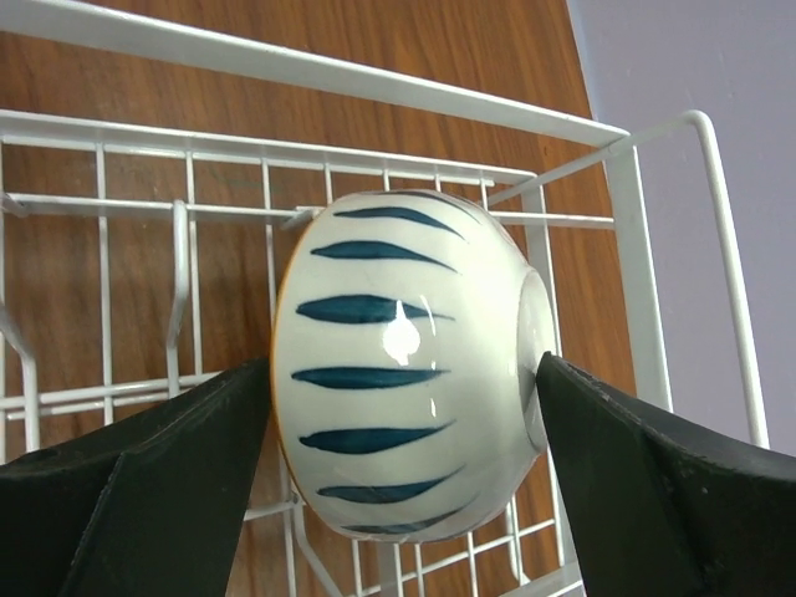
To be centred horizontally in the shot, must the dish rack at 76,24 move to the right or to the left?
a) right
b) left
a
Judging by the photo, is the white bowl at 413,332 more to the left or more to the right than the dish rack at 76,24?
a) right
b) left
a
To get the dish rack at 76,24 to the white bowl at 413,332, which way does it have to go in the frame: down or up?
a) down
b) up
a
